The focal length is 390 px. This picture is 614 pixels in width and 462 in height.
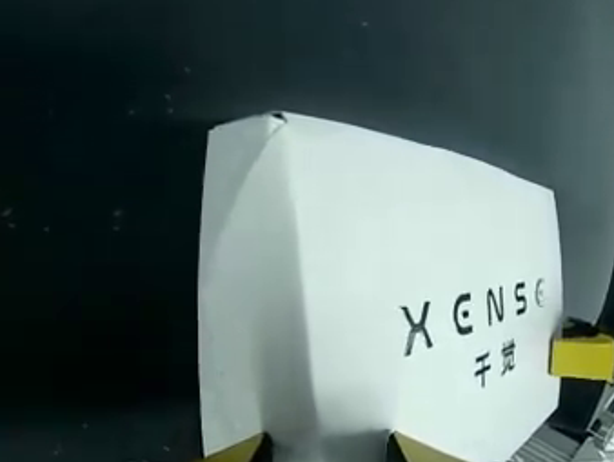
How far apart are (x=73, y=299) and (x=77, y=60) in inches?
3.08

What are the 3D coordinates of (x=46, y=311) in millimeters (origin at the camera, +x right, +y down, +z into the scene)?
(-87, 22, 104)

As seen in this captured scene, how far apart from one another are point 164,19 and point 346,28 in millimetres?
77

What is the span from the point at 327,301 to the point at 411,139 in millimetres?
116

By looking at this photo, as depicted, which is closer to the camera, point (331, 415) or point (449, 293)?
point (331, 415)

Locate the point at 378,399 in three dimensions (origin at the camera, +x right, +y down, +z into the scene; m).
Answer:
(0.021, 0.049, 0.103)

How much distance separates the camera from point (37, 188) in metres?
0.099

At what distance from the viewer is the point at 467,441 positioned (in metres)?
0.131

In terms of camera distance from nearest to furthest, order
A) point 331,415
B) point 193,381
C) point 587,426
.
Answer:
point 331,415 < point 193,381 < point 587,426

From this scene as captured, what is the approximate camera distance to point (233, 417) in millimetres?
113

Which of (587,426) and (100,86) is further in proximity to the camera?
(587,426)

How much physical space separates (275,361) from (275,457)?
3.3 centimetres

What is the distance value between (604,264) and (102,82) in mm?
626

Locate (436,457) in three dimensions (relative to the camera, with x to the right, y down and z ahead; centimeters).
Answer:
(3.4, 5.8, 8.2)

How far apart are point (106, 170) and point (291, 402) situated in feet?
0.301

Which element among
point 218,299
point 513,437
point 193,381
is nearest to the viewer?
point 218,299

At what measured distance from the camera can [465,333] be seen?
13.1 centimetres

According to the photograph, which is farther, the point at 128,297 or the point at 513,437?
the point at 513,437

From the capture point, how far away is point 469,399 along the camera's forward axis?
131 mm

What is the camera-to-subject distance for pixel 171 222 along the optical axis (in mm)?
126

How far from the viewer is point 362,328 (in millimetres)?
102

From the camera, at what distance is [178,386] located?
13.3cm

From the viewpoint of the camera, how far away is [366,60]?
6.30 inches
